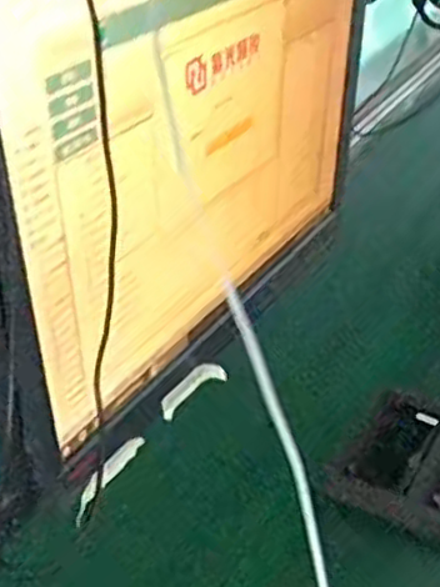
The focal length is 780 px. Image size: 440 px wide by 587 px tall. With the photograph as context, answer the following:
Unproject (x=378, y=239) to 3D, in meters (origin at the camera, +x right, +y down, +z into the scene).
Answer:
(0.252, -0.084, 1.237)

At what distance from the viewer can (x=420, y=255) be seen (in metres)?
1.23

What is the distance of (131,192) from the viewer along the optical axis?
437 mm

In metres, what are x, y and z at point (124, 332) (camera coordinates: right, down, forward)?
(-0.054, 0.024, 0.458)

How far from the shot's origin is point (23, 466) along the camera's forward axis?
16.28 inches

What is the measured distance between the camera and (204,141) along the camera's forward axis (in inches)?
18.06

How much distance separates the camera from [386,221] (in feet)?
4.00

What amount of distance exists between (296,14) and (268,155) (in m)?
0.09

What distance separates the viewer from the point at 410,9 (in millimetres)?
1002

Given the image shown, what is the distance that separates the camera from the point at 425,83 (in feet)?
3.55

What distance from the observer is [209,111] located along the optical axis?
0.46 metres

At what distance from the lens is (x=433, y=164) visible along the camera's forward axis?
115.5 centimetres

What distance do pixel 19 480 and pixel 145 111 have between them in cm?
20.2

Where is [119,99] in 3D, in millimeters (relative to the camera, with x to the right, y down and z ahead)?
(-49, -95, 409)

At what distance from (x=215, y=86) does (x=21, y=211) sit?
0.15 meters
